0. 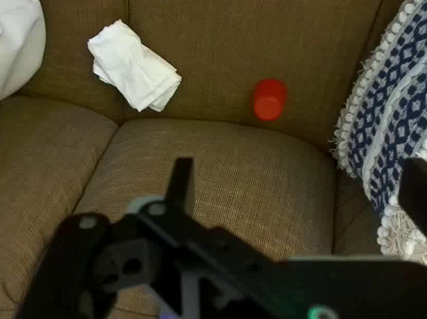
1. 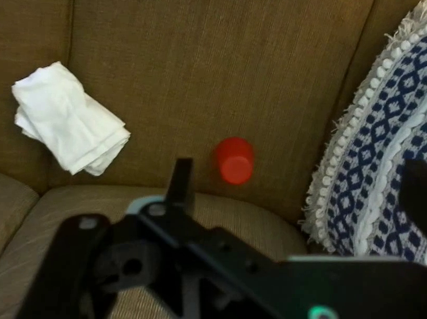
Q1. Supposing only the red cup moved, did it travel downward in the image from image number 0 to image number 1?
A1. Yes

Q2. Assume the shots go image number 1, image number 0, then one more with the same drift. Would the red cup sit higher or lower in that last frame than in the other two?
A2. Higher

